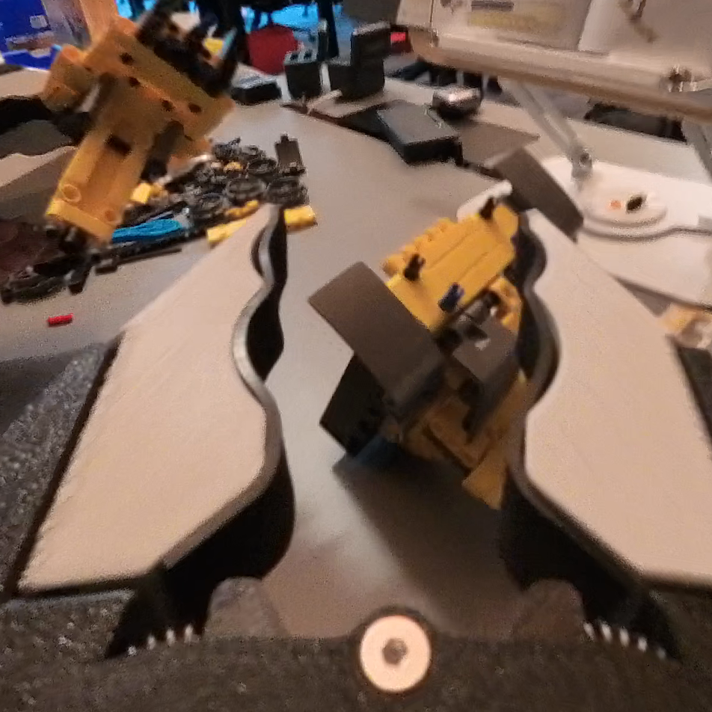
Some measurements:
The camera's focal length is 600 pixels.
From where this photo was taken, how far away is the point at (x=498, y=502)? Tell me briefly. The camera is 22.7 centimeters from the point at (x=498, y=502).
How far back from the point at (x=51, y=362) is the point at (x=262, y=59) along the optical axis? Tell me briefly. That's about 337.5 centimeters.
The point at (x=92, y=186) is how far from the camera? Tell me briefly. The camera is 24.2 centimeters from the point at (x=92, y=186).
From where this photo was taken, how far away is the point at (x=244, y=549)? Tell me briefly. Estimated at 7.4 centimeters.
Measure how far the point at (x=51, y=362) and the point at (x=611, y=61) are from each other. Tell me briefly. That's roughly 37.1 centimeters.
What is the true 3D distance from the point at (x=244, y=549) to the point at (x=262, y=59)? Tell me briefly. Around 424.1 centimeters, point to point.
